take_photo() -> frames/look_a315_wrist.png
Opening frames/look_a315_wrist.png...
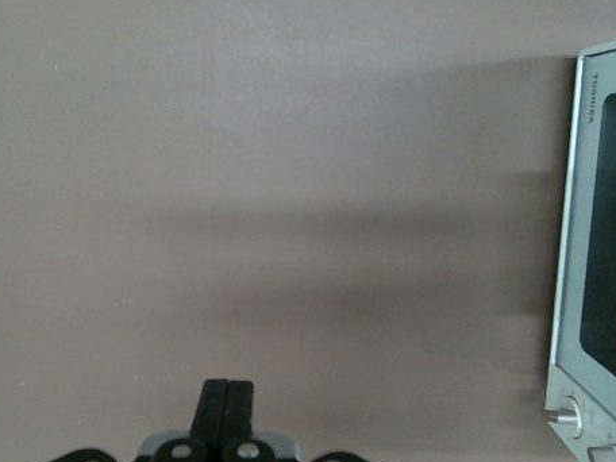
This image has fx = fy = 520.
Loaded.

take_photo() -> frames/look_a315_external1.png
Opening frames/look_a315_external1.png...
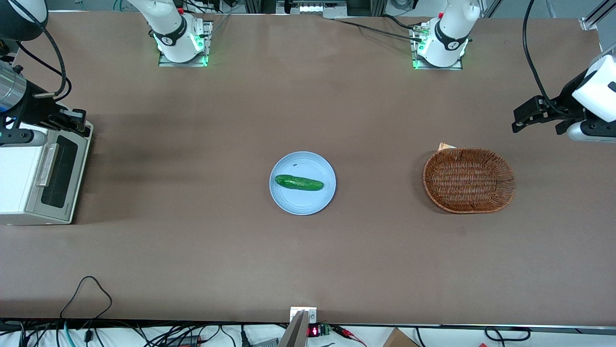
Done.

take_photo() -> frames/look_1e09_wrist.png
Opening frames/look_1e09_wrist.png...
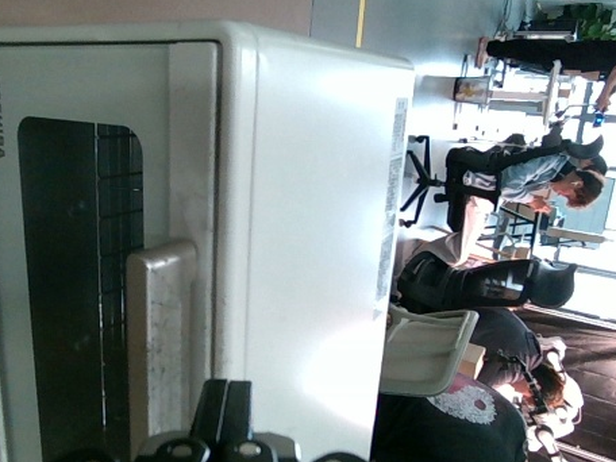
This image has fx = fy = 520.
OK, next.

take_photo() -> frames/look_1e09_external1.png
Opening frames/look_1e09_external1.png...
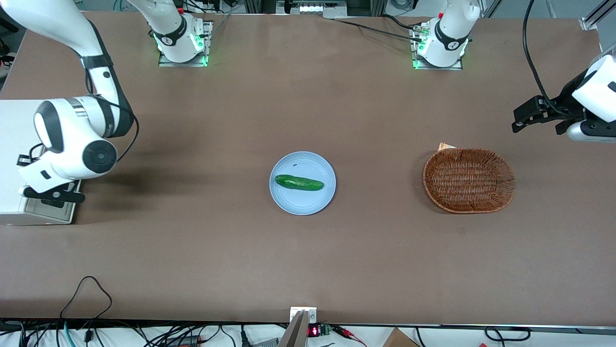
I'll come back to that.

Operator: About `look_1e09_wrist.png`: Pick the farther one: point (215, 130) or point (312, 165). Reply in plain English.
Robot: Looks like point (312, 165).
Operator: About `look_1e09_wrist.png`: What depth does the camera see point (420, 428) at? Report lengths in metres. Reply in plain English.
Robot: About 1.507 meters from the camera.
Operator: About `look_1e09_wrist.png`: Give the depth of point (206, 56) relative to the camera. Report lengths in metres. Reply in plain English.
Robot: Maybe 0.181 meters.
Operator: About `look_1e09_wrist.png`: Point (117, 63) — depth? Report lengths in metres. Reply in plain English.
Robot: Estimated at 0.205 meters.
